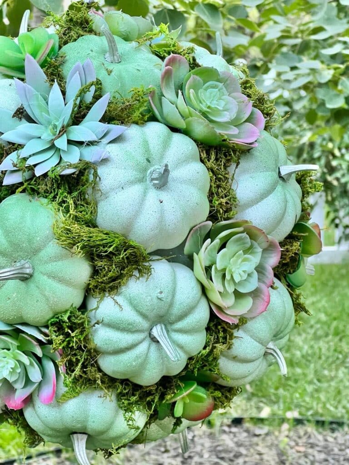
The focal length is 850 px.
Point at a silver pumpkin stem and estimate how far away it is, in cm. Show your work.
Position in the image: (295, 169)
Endpoints: (278, 172), (318, 166)
Size in pixels = √((318 - 278)² + (172 - 166)²) = 40 px
Physical size ≈ 2.7 cm
Distance from the camera = focal length × physical size / size in pixels = 850 × 2.7 / 40 = 57.4 cm
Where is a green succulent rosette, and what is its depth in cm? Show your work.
Position in the image: (233, 267)
Endpoints: (216, 223), (253, 317)
Size in pixels = √((253 - 216)² + (317 - 223)²) = 101 px
Physical size ≈ 6.4 cm
Distance from the camera = focal length × physical size / size in pixels = 850 × 6.4 / 101 = 53.9 cm
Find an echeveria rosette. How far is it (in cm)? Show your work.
Position in the image: (206, 105)
Endpoints: (161, 80), (259, 134)
Size in pixels = √((259 - 161)² + (134 - 80)²) = 112 px
Physical size ≈ 7.1 cm
Distance from the camera = focal length × physical size / size in pixels = 850 × 7.1 / 112 = 53.9 cm
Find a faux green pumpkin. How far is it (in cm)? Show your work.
Position in the image: (152, 186)
Endpoints: (150, 122), (154, 249)
Size in pixels = √((154 - 150)² + (249 - 122)²) = 127 px
Physical size ≈ 7.7 cm
Distance from the camera = focal length × physical size / size in pixels = 850 × 7.7 / 127 = 51.5 cm
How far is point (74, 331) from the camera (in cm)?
50.6
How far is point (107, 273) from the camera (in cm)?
50.3
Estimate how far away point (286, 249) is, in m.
0.596
